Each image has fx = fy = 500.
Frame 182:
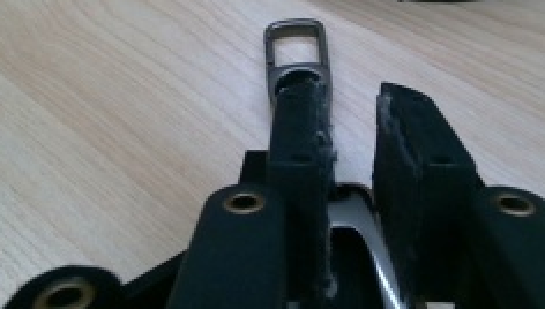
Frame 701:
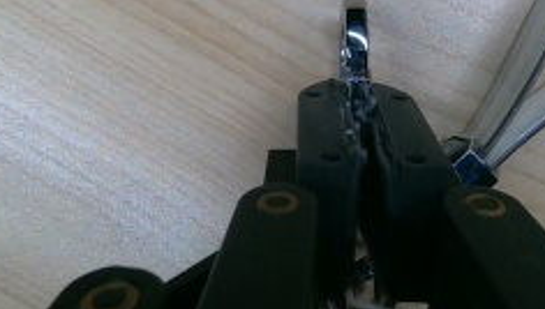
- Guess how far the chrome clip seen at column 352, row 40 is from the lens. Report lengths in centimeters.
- Along the camera's viewing axis, the chrome clip seen at column 352, row 40 is 9.4 centimetres out.
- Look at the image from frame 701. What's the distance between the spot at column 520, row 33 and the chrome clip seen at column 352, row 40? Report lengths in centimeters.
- The 3D distance between the spot at column 520, row 33 and the chrome clip seen at column 352, row 40 comes to 4.2 centimetres.
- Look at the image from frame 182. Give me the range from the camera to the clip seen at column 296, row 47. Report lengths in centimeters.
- The camera sees the clip seen at column 296, row 47 at a depth of 17.4 centimetres.
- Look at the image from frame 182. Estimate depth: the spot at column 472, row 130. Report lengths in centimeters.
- From where the picture was taken, the spot at column 472, row 130 is about 15.5 centimetres away.
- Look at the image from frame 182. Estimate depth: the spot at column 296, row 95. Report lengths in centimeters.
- Along the camera's viewing axis, the spot at column 296, row 95 is 9.9 centimetres out.
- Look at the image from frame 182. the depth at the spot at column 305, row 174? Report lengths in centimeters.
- Seen from the camera, the spot at column 305, row 174 lies at a depth of 7.7 centimetres.
